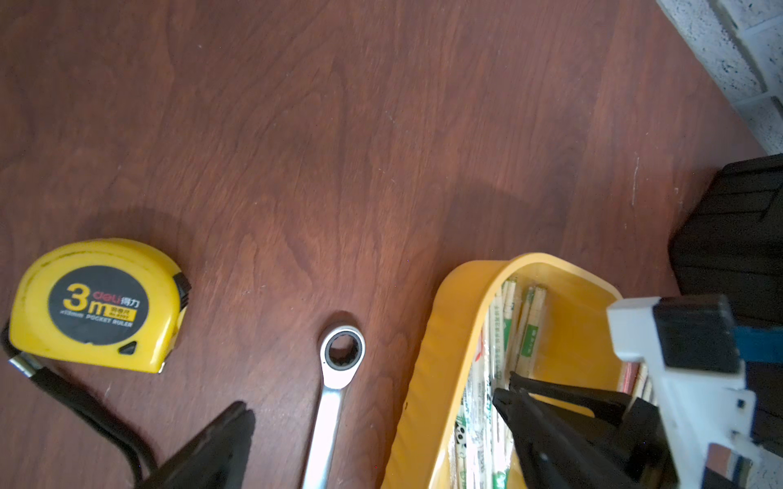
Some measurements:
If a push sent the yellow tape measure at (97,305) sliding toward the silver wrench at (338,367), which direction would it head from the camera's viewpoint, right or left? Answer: Right
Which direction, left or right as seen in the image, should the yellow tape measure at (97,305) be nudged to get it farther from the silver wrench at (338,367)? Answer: Left
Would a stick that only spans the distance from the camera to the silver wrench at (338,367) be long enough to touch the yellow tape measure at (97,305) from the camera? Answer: Yes
